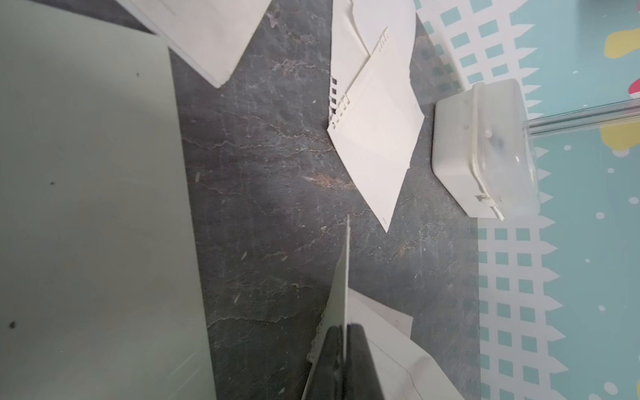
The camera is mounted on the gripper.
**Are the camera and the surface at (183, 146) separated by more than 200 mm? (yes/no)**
no

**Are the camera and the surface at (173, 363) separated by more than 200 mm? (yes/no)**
no

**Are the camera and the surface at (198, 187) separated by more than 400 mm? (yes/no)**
no

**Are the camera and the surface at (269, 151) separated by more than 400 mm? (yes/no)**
no

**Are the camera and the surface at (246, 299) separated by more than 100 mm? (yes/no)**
yes

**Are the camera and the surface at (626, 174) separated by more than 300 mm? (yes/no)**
yes

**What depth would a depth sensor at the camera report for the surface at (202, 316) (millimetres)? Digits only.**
156

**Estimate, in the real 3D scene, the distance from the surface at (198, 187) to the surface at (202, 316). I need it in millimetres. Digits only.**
67

